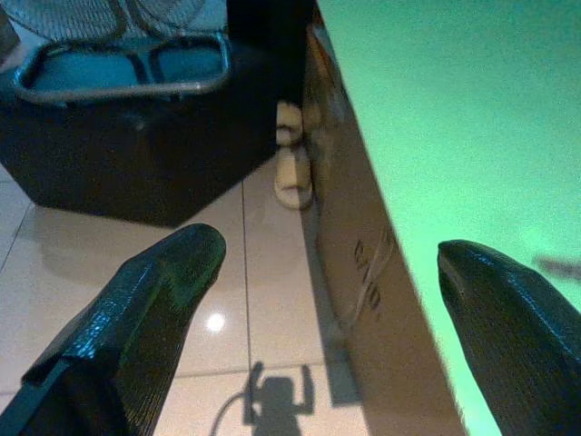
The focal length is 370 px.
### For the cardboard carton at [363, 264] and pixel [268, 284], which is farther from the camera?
pixel [268, 284]

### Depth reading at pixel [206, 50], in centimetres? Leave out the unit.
79.5

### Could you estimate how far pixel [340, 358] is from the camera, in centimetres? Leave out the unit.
73.9

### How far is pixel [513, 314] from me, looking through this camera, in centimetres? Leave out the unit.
6.9

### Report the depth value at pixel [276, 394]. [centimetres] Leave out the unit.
69.9

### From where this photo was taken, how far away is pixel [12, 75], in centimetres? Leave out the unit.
69.8

